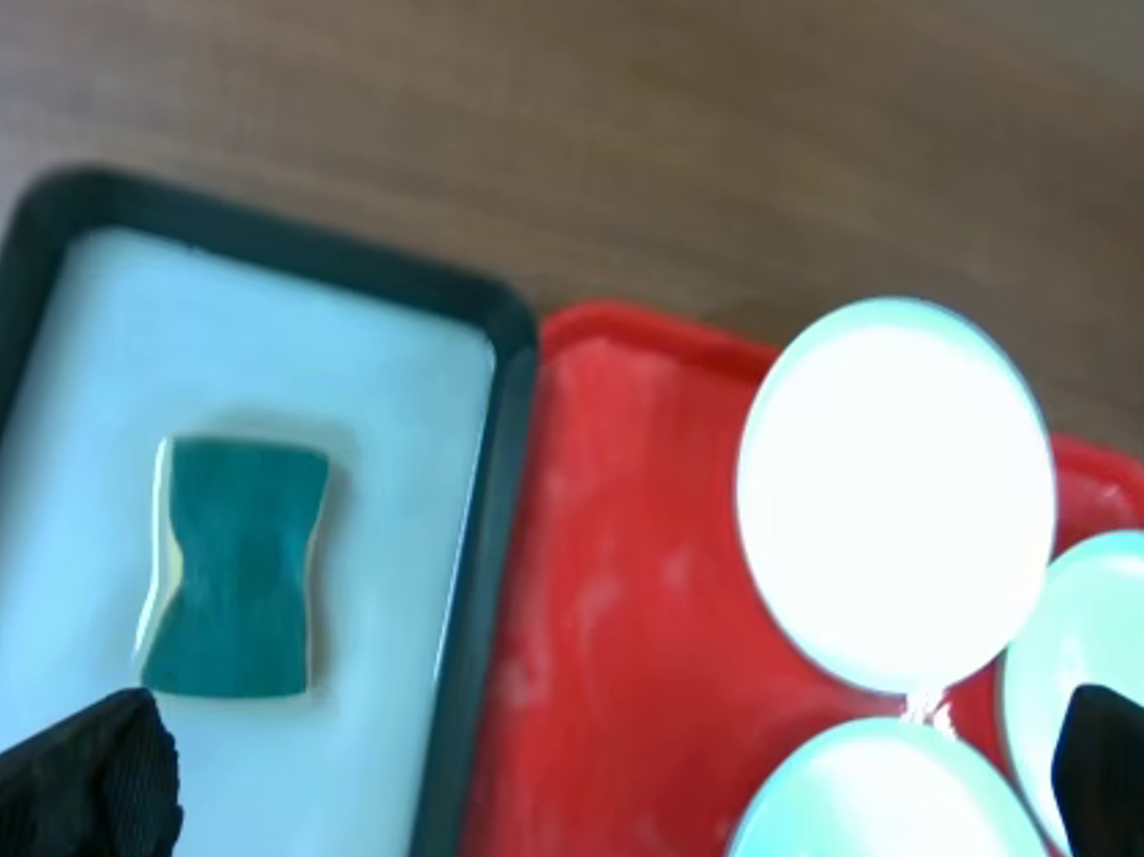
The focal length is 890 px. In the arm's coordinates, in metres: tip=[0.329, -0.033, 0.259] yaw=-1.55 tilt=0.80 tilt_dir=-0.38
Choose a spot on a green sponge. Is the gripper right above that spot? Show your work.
Green sponge: pixel (222, 637)
Where the gripper would land: (348, 679)
Gap right in the image ≈ -0.046 m
Gap up in the image ≈ 0.014 m
Image right, in the arm's axes = (cos(yaw), sin(yaw)) = (cos(-1.55), sin(-1.55)) = (0.021, -1.000)
Image up, in the arm's axes = (-sin(yaw), cos(yaw)) = (1.000, 0.021)
Move = gap right * image right + gap up * image up = -0.046 * (0.021, -1.000) + 0.014 * (1.000, 0.021) = (0.013, 0.046) m
Goal = tip + move = (0.329, -0.033) + (0.013, 0.046) = (0.342, 0.013) m
Length of the move = sqrt(0.013^2 + 0.046^2) = 0.048 m
Lined up (within 0.02 m)? 0.048 >= 0.02, so no
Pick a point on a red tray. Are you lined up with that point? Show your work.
Red tray: pixel (659, 694)
Where the gripper would land: (348, 679)
Gap right in the image ≈ 0.130 m
Gap up in the image ≈ -0.006 m
Image right, in the arm's axes = (cos(yaw), sin(yaw)) = (cos(-1.55), sin(-1.55)) = (0.021, -1.000)
Image up, in the arm's axes = (-sin(yaw), cos(yaw)) = (1.000, 0.021)
Move = gap right * image right + gap up * image up = 0.130 * (0.021, -1.000) + (-0.006) * (1.000, 0.021) = (-0.003, -0.130) m
Goal = tip + move = (0.329, -0.033) + (-0.003, -0.130) = (0.326, -0.163) m
Length of the move = sqrt((-0.003)^2 + (-0.130)^2) = 0.130 m
Lined up (within 0.02 m)? 0.130 >= 0.02, so no
